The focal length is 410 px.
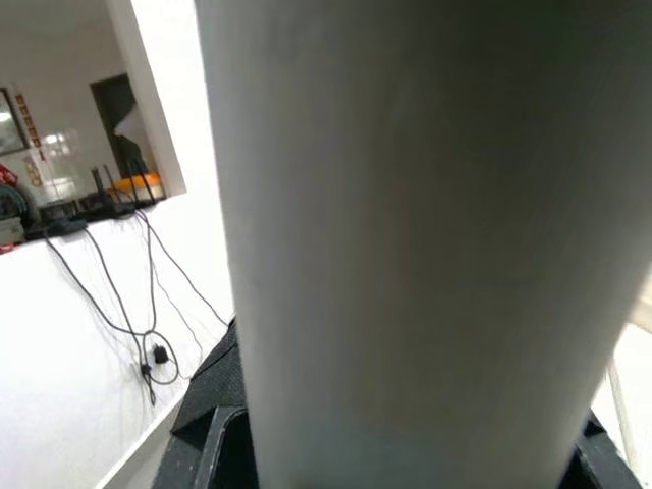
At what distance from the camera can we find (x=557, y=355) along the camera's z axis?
0.055m

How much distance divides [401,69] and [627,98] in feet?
0.089

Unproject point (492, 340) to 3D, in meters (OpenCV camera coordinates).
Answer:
(0.022, 0.013, 0.053)

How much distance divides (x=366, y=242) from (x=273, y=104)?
2.1 cm

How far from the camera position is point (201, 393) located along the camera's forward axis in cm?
7.3

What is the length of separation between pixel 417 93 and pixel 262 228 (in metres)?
0.026

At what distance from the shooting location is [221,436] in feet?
0.220

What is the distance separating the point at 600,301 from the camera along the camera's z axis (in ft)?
0.178

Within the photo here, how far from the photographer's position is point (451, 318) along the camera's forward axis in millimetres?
53

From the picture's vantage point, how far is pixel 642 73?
0.158 ft

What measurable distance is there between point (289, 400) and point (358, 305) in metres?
0.019

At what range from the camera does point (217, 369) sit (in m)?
0.078

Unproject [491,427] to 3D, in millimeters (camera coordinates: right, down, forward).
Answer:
(23, 26, 57)

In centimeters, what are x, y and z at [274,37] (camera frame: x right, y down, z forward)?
(-0.6, -2.5, 5.1)

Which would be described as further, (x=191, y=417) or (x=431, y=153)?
(x=191, y=417)

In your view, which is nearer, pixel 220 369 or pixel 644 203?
pixel 644 203

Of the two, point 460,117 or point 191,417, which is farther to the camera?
point 191,417

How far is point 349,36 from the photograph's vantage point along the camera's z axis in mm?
48

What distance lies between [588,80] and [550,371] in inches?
1.46

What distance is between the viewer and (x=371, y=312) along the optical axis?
0.054 metres
